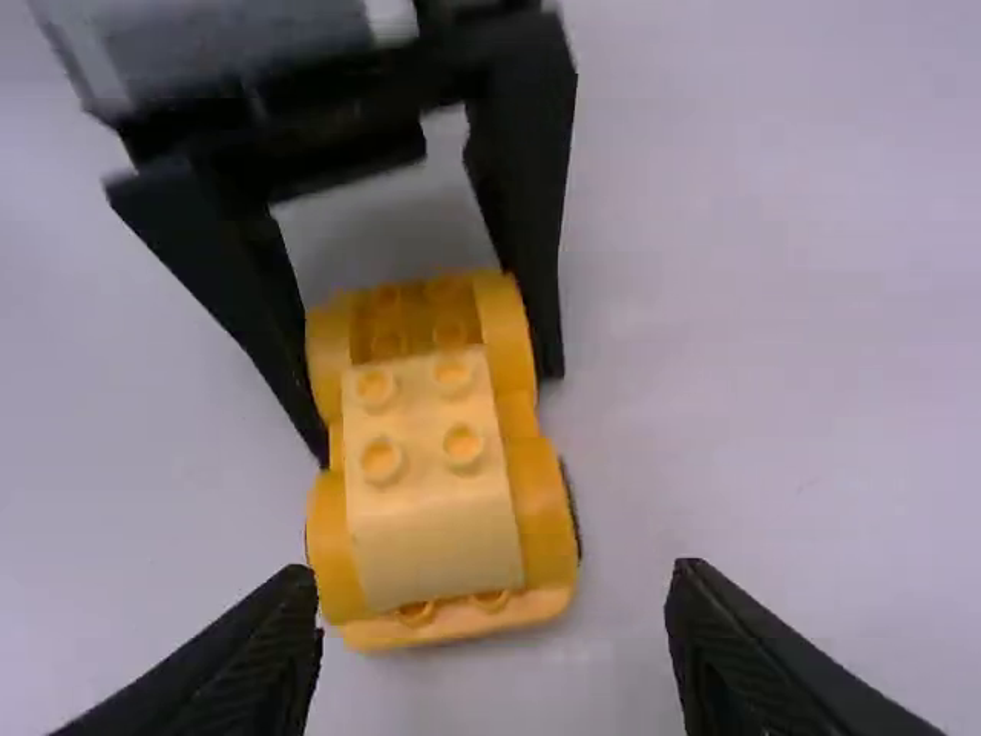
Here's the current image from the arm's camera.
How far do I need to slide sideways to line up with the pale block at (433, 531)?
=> 1.3 cm left.
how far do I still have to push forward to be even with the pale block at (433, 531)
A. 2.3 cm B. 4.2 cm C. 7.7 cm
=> A. 2.3 cm
